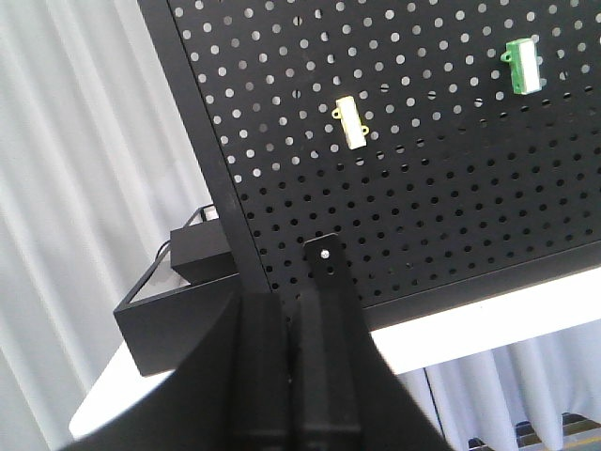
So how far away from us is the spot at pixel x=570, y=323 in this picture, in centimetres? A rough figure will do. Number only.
36
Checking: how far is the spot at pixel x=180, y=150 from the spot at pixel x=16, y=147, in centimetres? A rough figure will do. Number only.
37
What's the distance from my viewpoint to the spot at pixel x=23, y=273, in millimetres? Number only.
1163
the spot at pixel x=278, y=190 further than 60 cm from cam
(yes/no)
No
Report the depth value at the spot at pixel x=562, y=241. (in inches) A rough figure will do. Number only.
15
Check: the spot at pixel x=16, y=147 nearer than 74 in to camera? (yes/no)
Yes
